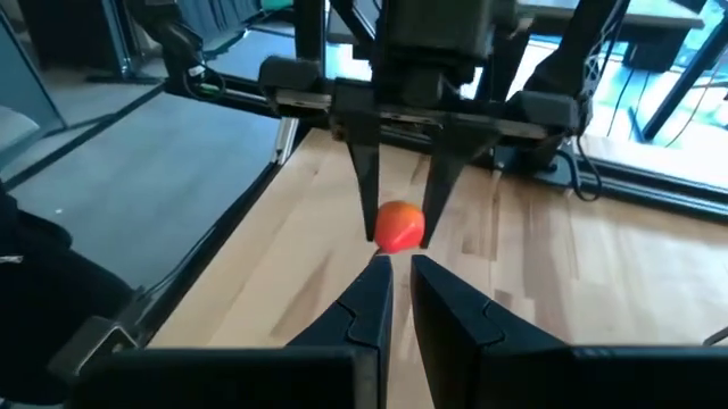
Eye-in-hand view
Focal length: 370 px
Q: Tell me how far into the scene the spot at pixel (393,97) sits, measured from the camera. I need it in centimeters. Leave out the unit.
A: 21.8
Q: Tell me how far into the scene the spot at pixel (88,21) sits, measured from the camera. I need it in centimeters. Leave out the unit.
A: 210.2
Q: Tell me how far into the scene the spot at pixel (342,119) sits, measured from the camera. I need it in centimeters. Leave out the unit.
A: 21.2
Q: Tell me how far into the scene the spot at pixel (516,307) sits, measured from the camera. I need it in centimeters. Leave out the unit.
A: 40.3
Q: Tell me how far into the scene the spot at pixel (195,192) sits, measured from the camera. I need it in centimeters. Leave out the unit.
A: 161.2
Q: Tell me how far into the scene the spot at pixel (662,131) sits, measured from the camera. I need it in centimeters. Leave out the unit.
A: 232.3
